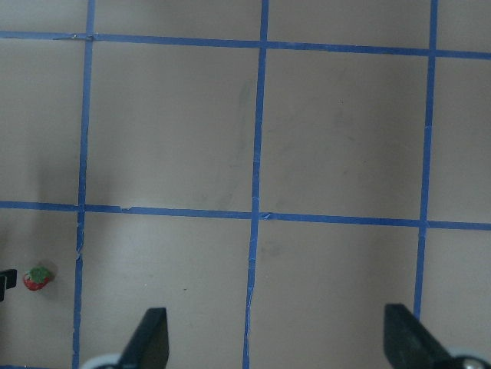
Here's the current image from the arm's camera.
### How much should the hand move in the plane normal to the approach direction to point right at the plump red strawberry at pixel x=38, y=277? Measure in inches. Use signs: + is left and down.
(11.7, 3.9)

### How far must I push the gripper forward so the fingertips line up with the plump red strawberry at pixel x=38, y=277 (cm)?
30.9

